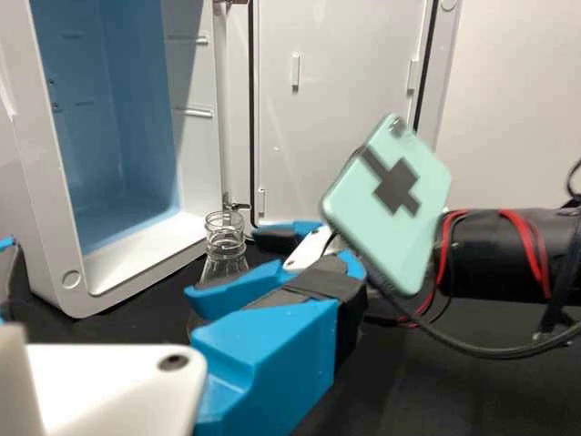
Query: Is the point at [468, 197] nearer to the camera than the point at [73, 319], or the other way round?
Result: The point at [73, 319]
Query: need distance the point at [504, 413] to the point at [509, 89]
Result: 48 centimeters
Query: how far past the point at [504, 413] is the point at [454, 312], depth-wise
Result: 12 centimeters
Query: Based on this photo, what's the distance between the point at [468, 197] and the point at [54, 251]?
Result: 62 centimeters
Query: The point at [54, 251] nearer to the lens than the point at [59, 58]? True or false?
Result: True
